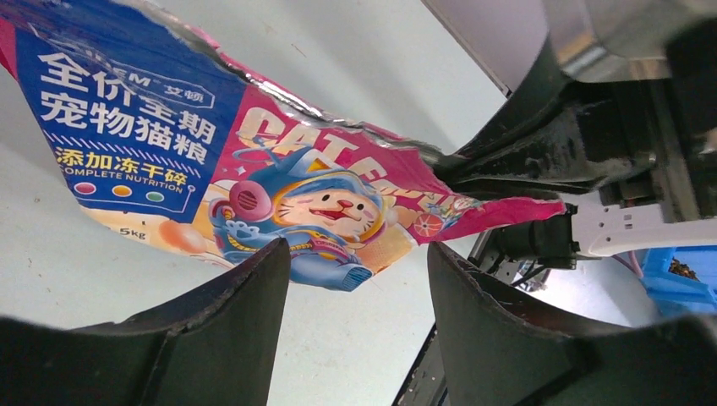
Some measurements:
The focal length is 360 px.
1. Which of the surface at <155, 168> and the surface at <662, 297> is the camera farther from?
the surface at <662, 297>
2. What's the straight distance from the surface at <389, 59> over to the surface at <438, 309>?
50.5 cm
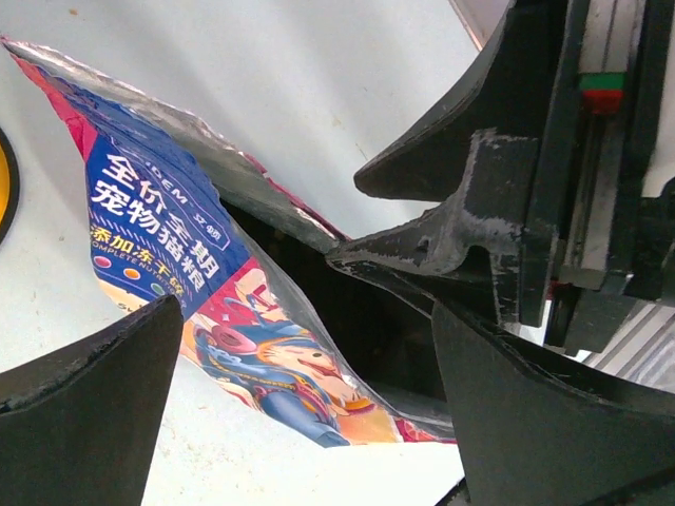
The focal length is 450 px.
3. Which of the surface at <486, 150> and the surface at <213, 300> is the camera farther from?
the surface at <213, 300>
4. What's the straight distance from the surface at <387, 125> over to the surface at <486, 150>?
50.1 cm
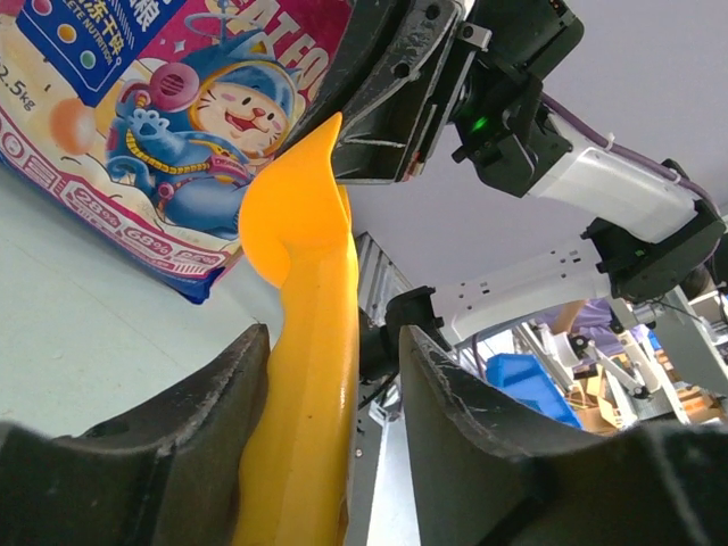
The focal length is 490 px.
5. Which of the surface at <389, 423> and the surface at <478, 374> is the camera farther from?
the surface at <478, 374>
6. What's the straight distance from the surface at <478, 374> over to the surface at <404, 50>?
84.2 cm
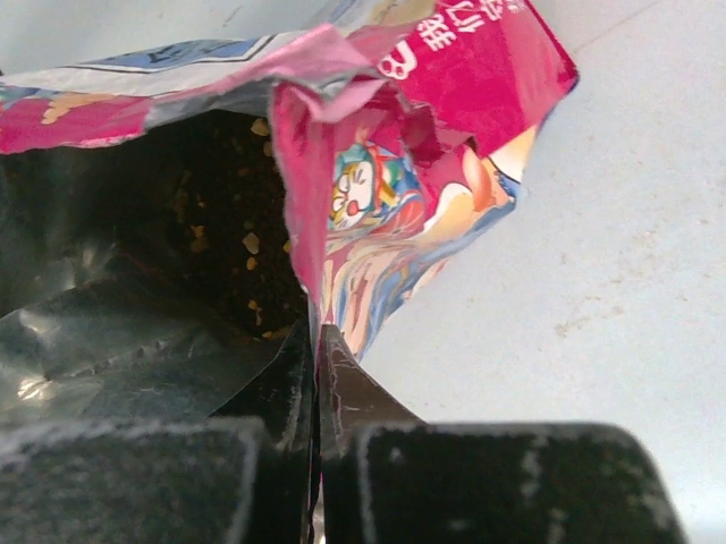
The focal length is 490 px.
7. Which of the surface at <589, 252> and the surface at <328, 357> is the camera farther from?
the surface at <589, 252>
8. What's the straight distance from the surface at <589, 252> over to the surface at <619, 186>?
4.9 cm
